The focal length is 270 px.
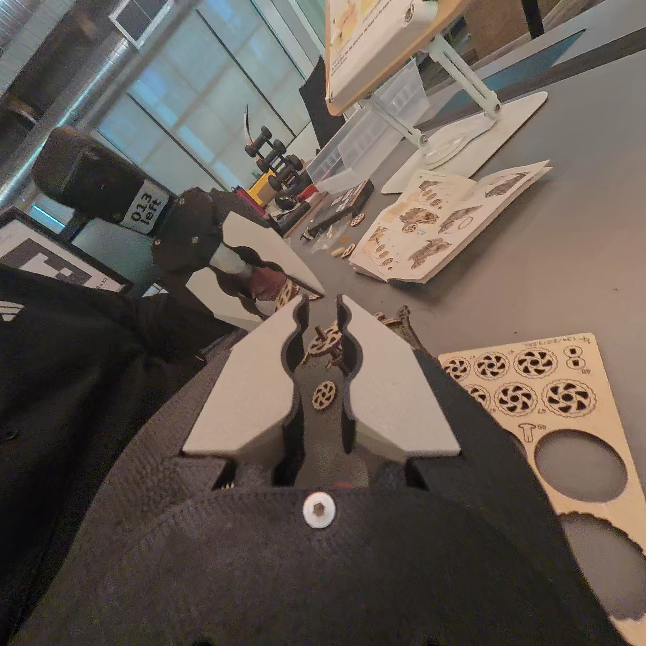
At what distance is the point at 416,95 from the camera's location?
0.649 meters

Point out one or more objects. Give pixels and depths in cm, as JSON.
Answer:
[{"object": "open booklet", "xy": [451, 227], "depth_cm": 28.7}, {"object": "flat wooden sheet", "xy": [524, 402], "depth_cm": 15.8}, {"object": "small wheel assembly", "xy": [323, 344], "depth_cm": 19.2}]

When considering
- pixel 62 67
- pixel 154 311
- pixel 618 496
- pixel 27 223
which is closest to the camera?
pixel 618 496

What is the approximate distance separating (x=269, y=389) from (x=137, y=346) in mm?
346

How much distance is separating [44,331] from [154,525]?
0.321 m

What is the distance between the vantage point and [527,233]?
23.5 cm

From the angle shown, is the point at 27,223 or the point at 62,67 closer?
the point at 27,223

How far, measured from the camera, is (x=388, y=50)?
316 mm

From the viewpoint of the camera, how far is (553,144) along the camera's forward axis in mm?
282

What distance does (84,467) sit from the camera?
8.30 inches

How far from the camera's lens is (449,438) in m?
0.066

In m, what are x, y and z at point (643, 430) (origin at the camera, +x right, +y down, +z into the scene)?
(0.145, 0.049, 0.123)

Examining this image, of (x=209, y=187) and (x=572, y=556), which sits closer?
(x=572, y=556)

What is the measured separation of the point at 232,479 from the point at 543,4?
392.1cm

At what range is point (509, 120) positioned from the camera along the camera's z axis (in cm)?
36.5

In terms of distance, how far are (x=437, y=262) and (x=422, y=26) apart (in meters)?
0.247

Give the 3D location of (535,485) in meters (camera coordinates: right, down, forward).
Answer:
(0.045, 0.034, 0.057)

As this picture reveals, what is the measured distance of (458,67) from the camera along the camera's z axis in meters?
0.329
